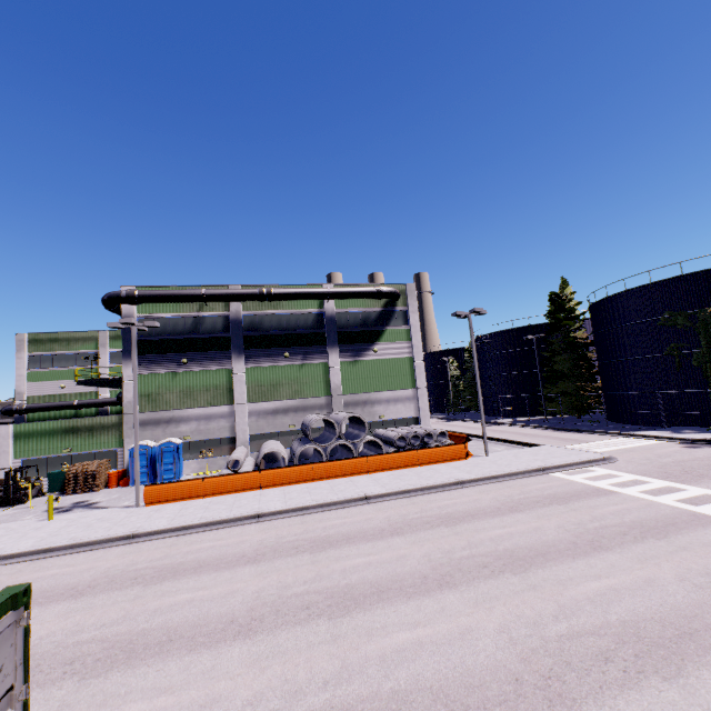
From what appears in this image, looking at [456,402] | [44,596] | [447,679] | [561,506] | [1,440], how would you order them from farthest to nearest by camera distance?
[456,402], [1,440], [561,506], [44,596], [447,679]

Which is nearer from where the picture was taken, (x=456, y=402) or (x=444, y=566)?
(x=444, y=566)

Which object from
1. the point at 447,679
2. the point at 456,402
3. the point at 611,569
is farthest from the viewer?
the point at 456,402

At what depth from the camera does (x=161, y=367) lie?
28.1 metres

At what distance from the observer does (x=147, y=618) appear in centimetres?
897

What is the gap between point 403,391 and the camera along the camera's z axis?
3262 cm

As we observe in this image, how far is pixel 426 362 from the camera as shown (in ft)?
242

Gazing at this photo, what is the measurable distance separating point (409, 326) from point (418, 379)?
16.7 feet

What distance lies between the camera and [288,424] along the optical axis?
2984cm

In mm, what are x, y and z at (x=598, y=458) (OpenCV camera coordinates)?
(13955, 5908, 20438)

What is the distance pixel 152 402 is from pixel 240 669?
2485 centimetres

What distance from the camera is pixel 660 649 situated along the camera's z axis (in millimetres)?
6516

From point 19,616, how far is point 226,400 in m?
26.8

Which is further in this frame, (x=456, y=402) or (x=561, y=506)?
(x=456, y=402)

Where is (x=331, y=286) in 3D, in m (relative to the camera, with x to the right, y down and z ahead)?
(-2.15, -6.26, 32.06)

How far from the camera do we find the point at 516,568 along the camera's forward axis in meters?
9.78

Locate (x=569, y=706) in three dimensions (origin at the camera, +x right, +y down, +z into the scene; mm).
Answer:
(3344, 5480, 5559)

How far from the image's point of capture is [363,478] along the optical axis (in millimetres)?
20703

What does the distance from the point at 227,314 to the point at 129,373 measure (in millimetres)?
8554

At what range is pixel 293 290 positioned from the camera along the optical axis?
2970cm

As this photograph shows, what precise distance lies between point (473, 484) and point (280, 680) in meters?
13.6

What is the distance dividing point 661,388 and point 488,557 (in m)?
29.4
